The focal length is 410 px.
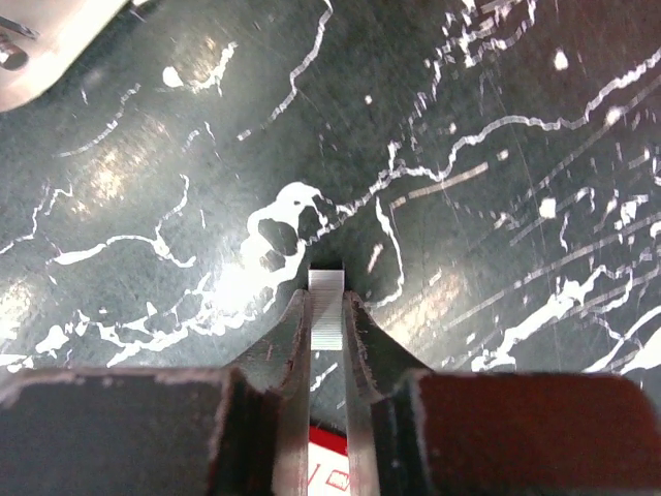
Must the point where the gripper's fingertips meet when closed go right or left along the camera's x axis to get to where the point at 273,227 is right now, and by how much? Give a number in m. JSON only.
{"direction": "left", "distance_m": 0.020}

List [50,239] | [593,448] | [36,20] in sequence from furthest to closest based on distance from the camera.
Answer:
[50,239] → [36,20] → [593,448]

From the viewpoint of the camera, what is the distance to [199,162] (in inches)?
5.42

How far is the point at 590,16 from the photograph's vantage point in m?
0.127

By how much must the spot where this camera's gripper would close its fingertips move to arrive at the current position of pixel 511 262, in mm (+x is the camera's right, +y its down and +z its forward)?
(68, -15, 2)

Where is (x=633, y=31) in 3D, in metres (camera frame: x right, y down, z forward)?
(0.096, -0.071, 0.128)

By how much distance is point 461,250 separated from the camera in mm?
149

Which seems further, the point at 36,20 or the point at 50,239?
the point at 50,239

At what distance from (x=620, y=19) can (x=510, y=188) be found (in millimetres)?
61

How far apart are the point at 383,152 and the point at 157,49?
80mm

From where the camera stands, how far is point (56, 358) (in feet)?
0.523

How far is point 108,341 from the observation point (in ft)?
0.517

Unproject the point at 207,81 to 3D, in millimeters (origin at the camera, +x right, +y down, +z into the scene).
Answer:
(-41, -55, 130)

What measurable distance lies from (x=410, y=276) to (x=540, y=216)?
0.169ft

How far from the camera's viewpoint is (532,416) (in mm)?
32

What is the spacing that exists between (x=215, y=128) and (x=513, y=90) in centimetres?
10.0

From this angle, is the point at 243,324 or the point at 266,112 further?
the point at 243,324

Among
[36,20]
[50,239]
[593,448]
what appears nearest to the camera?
[593,448]

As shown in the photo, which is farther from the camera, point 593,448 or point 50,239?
point 50,239

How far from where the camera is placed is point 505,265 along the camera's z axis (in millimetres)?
151

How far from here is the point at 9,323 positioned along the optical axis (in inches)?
6.08

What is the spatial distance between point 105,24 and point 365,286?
0.397ft

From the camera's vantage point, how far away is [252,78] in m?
0.130

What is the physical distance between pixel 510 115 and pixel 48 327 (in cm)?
18.7

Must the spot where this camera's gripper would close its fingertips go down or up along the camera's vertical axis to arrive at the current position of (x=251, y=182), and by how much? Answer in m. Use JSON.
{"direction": "up", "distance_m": 0.044}

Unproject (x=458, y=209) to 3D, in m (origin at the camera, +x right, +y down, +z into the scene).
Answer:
(0.044, -0.015, 0.144)

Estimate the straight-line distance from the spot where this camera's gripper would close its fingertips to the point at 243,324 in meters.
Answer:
0.035
